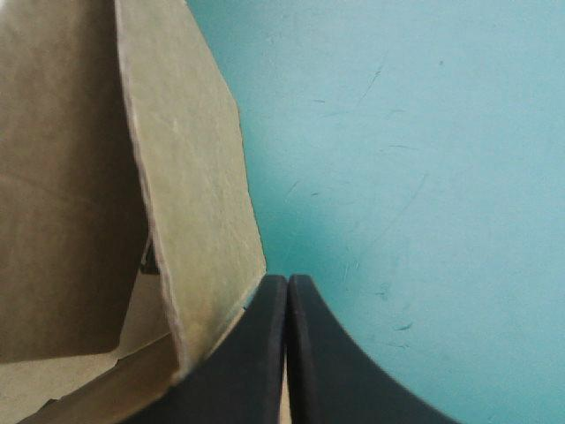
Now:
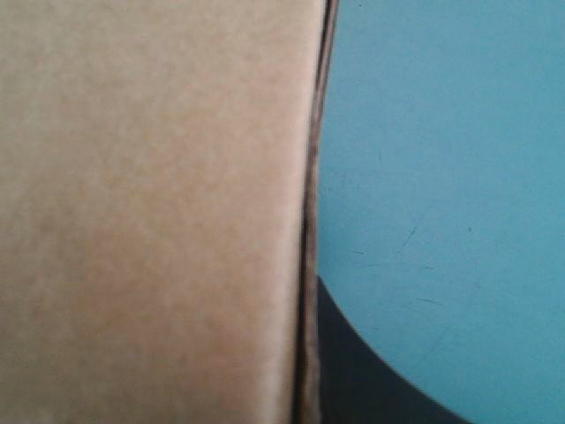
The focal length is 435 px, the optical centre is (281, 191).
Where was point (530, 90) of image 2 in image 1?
out of view
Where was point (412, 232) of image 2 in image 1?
[378, 73]
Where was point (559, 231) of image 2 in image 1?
[544, 55]
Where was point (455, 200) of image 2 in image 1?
[424, 32]
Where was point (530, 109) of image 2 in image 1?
out of view
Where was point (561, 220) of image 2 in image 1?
[546, 42]
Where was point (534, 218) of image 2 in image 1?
[514, 43]
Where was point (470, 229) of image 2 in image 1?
[442, 62]
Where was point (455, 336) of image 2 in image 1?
[436, 183]
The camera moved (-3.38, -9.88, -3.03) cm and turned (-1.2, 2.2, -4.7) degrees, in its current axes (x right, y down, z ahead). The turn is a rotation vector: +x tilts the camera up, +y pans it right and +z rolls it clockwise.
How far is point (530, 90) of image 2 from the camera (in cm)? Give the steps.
Match in image 1: out of view, so can't triangulate
Estimated depth ≈ 29.2 cm
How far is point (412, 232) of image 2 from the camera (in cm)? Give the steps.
Match in image 1: (378, 73)
Lens distortion: small
With the camera's turn undone = (378, 73) rotated by (1.2, -2.2, 4.7) degrees = (371, 72)
Disparity in y = 72 − 232 = -160 px
Pixels from centre = 72 − 191 = -119 px
Depth = (focal length × move down − pixels from centre × move ahead) ÷ disparity = (435 × (-9.88) − (-119) × (-3.03)) ÷ (-160) = (-4297.8 − 360.57) ÷ (-160) = -4658.37 ÷ (-160) = 29.1 cm
